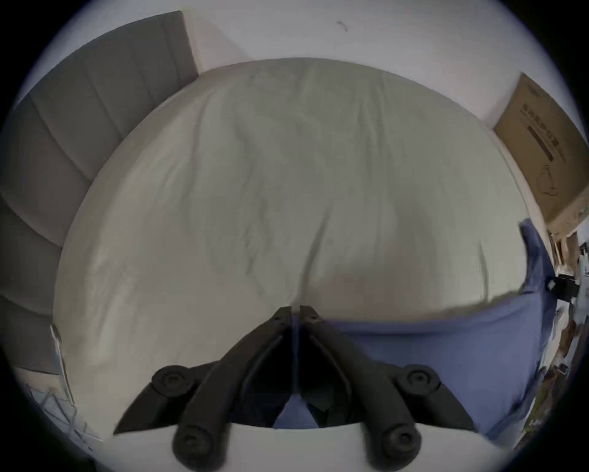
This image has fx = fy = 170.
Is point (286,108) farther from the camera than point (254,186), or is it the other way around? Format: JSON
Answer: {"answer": "point (286,108)"}
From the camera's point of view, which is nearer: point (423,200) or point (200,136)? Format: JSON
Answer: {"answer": "point (423,200)"}
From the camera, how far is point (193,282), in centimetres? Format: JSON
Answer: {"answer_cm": 12.6}
